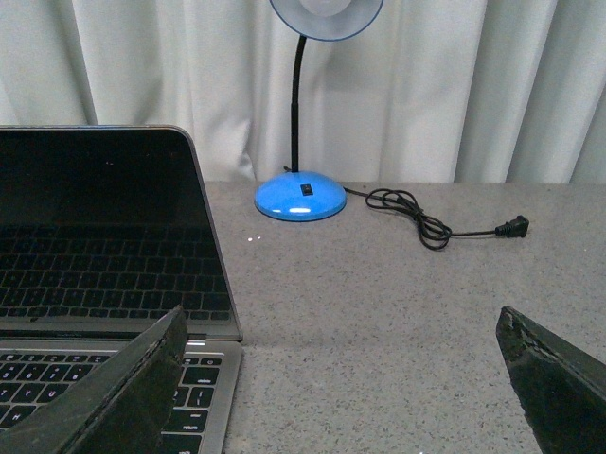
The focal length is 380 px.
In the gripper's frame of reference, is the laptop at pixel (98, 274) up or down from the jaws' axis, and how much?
Shift 10.0 centimetres down.
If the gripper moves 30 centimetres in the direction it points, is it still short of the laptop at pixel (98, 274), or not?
no
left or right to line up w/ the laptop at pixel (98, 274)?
The answer is left.
